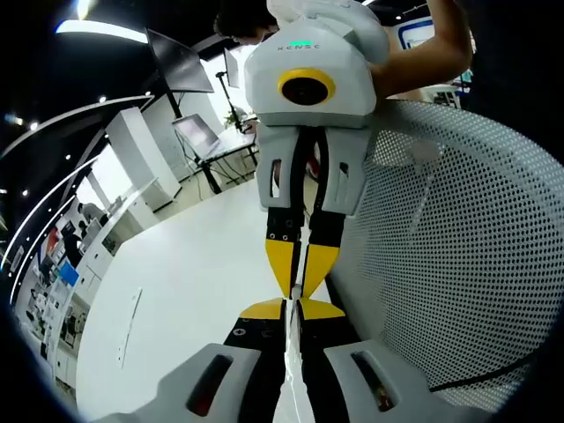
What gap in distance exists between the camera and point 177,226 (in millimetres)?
709

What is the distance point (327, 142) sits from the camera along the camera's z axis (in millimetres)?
126

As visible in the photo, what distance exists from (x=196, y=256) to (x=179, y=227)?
0.276m

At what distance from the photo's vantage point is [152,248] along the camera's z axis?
0.641m

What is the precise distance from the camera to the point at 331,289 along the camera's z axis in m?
0.314

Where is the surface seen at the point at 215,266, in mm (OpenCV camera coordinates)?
(-180, 136, 431)

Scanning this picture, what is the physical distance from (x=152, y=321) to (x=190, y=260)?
22.3cm

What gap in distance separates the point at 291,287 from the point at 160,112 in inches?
212.88

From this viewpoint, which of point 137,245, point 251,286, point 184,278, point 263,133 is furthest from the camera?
point 137,245

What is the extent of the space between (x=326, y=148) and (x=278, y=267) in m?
0.103

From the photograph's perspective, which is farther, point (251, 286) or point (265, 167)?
point (251, 286)

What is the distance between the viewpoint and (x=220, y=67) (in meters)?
3.154

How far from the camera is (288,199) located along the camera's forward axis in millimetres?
144

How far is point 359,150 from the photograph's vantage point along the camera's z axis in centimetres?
12.1

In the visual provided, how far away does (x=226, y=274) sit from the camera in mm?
397

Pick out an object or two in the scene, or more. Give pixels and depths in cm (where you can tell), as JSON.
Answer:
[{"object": "white table", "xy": [176, 292], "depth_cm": 40.0}, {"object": "resealable bag", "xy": [294, 292], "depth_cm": 14.9}, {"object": "white perforated curved shell", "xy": [458, 246]}]

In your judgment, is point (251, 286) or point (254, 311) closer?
point (254, 311)

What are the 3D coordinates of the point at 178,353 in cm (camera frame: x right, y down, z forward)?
(-22.5, 29.3, 25.3)
